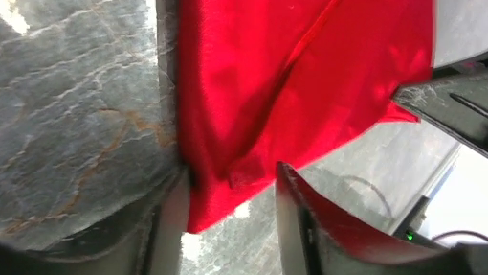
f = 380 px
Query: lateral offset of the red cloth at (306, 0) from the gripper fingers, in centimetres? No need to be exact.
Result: My estimate is 3 cm to the right.
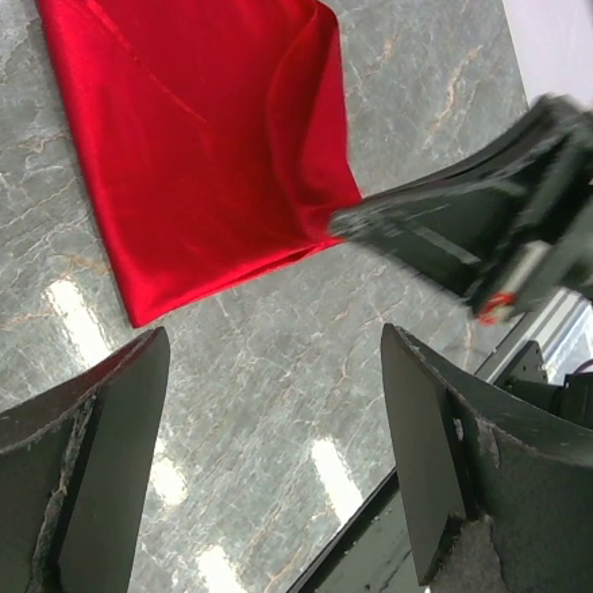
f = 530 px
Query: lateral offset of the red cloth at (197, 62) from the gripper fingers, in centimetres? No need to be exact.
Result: My estimate is 6 cm to the left.
